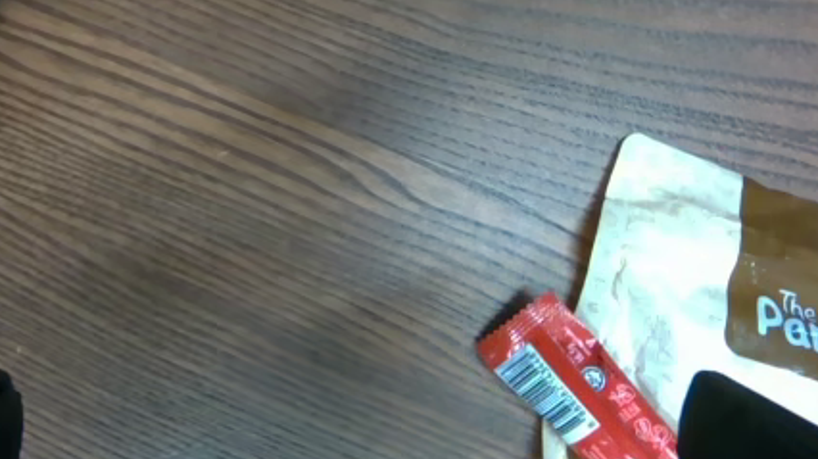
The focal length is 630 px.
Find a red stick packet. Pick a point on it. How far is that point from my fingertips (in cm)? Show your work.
Where the fingertips would meet: at (336, 407), depth ≈ 9.5 cm
Red stick packet: at (542, 354), depth ≈ 20.6 cm
Forward = object depth - fingertip depth = 20.6 - 9.5 = 11.1 cm
Right of the fingertips ≈ 6.7 cm
Down from the fingertips ≈ 2.2 cm
Straight-line distance = √(forward² + right² + down²) = √(11.1² + 6.7² + 2.2²) = 13.2 cm
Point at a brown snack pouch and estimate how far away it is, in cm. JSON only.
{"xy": [782, 290], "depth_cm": 20.0}
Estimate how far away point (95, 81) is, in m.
0.228
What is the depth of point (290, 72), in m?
0.227
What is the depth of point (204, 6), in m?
0.229
